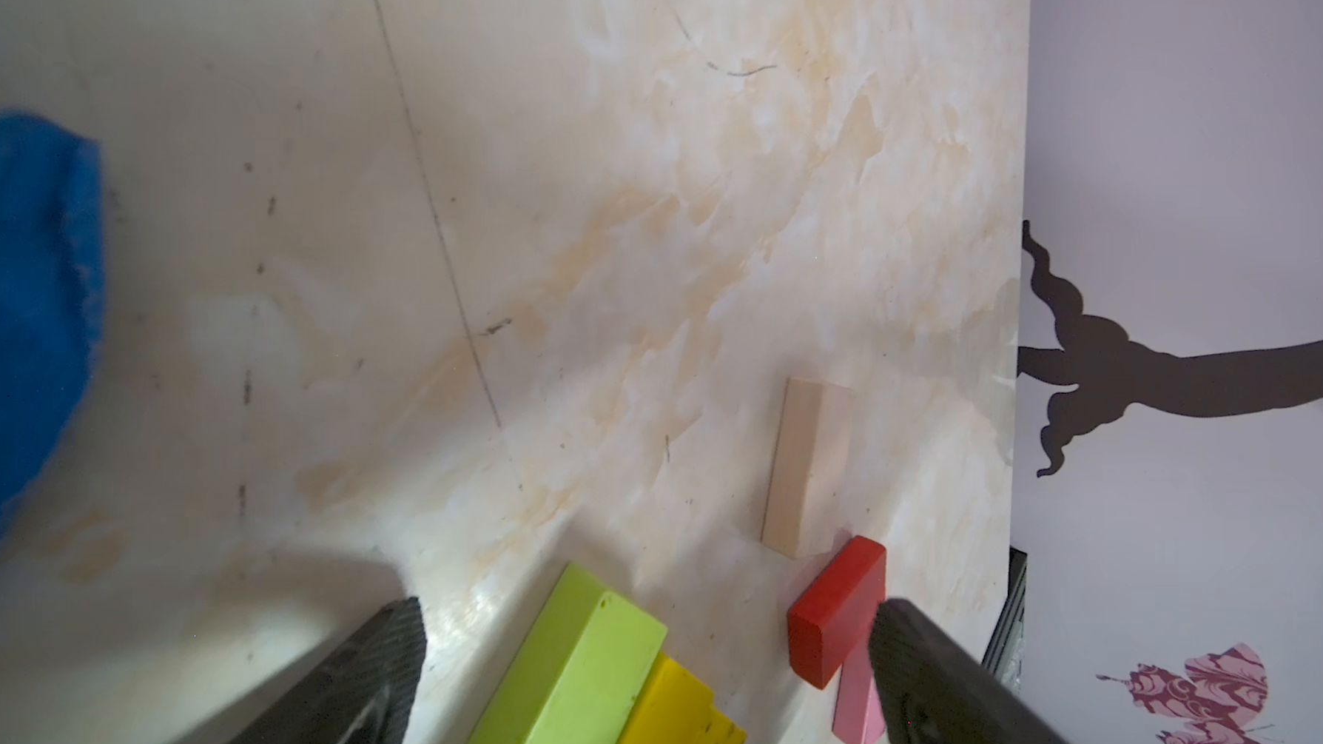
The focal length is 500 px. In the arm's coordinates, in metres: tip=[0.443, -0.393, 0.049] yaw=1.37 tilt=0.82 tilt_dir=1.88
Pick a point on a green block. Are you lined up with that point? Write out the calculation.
Green block: at (569, 702)
Spot straight below the gripper: (561, 575)
Error right in the image ≈ -0.003 m
Error up in the image ≈ -0.024 m
Image right, in the arm's axes = (cos(yaw), sin(yaw)) = (cos(1.37), sin(1.37)) = (0.199, 0.980)
Image up, in the arm's axes = (-sin(yaw), cos(yaw)) = (-0.980, 0.199)
Move = error right × image right + error up × image up = -0.003 × (0.199, 0.980) + (-0.024) × (-0.980, 0.199) = (0.023, -0.008) m
New position = tip + move = (0.443, -0.393) + (0.023, -0.008) = (0.466, -0.401) m
Length of the move = √(0.023² + (-0.008)²) = 0.024 m
Lined up (within 0.02 m)? 0.024 ≥ 0.02, so no
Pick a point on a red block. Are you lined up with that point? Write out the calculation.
Red block: at (838, 620)
Spot straight below the gripper: (561, 575)
Error right in the image ≈ 0.125 m
Error up in the image ≈ -0.061 m
Image right, in the arm's axes = (cos(yaw), sin(yaw)) = (cos(1.37), sin(1.37)) = (0.199, 0.980)
Image up, in the arm's axes = (-sin(yaw), cos(yaw)) = (-0.980, 0.199)
Move = error right × image right + error up × image up = 0.125 × (0.199, 0.980) + (-0.061) × (-0.980, 0.199) = (0.085, 0.110) m
New position = tip + move = (0.443, -0.393) + (0.085, 0.110) = (0.528, -0.283) m
Length of the move = √(0.085² + 0.110²) = 0.139 m
Lined up (within 0.02 m)? 0.139 ≥ 0.02, so no
